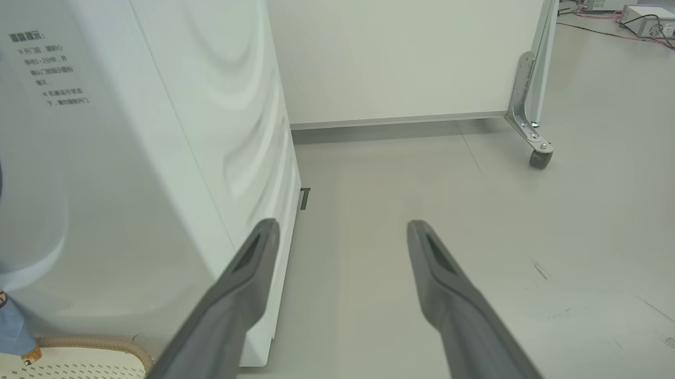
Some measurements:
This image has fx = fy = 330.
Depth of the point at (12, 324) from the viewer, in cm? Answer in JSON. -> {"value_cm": 33.8}
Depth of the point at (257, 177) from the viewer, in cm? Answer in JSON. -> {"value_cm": 45.9}
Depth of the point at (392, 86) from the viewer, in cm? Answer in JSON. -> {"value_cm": 85.5}
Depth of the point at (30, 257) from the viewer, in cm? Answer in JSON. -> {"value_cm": 31.5}
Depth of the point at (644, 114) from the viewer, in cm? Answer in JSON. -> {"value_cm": 98.8}
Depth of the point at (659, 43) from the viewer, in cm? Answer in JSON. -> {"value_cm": 150.8}
